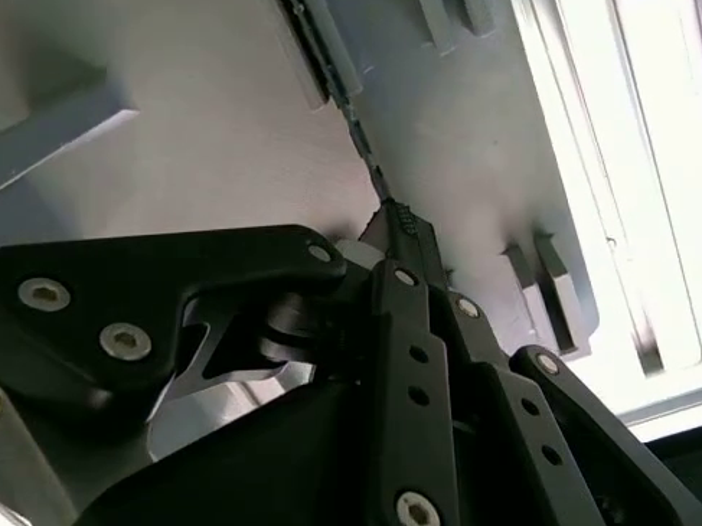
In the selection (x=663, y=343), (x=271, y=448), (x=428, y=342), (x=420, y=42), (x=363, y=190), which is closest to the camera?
(x=271, y=448)

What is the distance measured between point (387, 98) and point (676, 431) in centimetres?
19.2

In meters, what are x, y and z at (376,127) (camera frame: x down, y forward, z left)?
(-0.042, 0.178, -0.008)

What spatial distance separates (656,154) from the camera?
185 millimetres

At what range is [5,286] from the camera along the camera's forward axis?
2.98 inches

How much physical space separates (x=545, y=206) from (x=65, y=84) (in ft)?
0.51

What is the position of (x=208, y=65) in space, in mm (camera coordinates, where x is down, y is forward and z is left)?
(-59, 171, 42)

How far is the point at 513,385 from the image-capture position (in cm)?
10.0

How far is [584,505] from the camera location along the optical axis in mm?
78

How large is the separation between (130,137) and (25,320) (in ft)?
0.41

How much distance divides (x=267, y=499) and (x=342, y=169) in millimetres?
132

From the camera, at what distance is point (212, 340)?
0.340 ft

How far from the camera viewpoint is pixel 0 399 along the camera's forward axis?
2.99 inches

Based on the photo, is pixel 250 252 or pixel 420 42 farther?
pixel 420 42

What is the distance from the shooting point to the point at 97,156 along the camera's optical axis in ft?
0.61

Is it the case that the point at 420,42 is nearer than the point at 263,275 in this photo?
No

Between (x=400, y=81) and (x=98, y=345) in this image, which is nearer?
(x=98, y=345)

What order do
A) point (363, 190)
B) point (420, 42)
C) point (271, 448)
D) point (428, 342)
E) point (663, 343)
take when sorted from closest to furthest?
1. point (271, 448)
2. point (428, 342)
3. point (420, 42)
4. point (363, 190)
5. point (663, 343)

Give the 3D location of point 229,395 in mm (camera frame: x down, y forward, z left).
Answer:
(56, 239, 51)

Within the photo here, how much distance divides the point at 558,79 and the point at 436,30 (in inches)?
2.14

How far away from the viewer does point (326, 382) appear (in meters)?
0.09

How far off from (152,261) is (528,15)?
5.22 inches

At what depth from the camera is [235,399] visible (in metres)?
0.24
